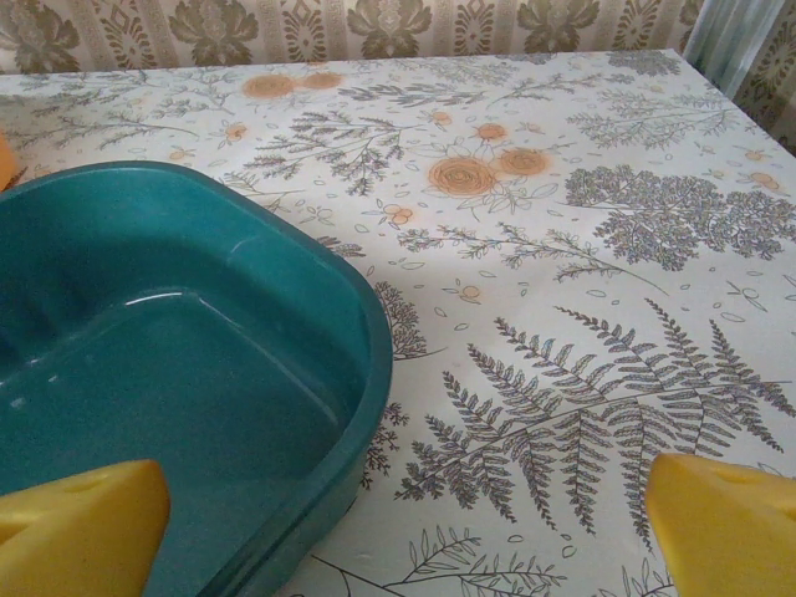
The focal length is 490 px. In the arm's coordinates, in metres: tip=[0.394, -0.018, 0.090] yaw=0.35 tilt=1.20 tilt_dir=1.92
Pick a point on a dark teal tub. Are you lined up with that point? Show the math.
Dark teal tub: at (180, 330)
Going straight down, the gripper lands at: (408, 584)
Offset right in the image ~ -0.096 m
Offset up in the image ~ 0.097 m
Image right, in the arm's axes = (cos(yaw), sin(yaw)) = (cos(0.35), sin(0.35)) = (0.939, 0.343)
Image up, in the arm's axes = (-sin(yaw), cos(yaw)) = (-0.343, 0.939)
Move = offset right * image right + offset up * image up = -0.096 * (0.939, 0.343) + 0.097 * (-0.343, 0.939) = (-0.123, 0.058) m
New position = tip + move = (0.394, -0.018) + (-0.123, 0.058) = (0.271, 0.040) m
Length of the move = sqrt((-0.123)**2 + 0.058**2) = 0.136 m
Lined up (within 0.02 m)? 0.136 >= 0.02, so no
